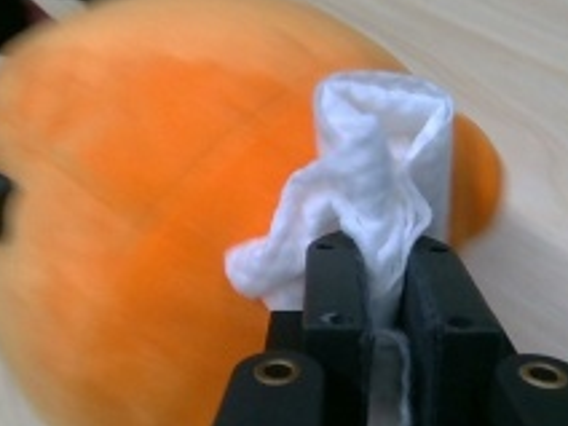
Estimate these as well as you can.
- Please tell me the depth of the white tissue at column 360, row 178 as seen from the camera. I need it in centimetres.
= 9.6
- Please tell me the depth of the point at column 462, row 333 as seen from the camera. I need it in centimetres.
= 7.0
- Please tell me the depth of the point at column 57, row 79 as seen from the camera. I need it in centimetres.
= 13.7
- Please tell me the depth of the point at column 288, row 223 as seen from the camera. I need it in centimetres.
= 9.9
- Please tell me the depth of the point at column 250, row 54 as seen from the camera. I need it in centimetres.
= 11.5
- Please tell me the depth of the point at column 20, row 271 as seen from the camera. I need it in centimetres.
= 13.1
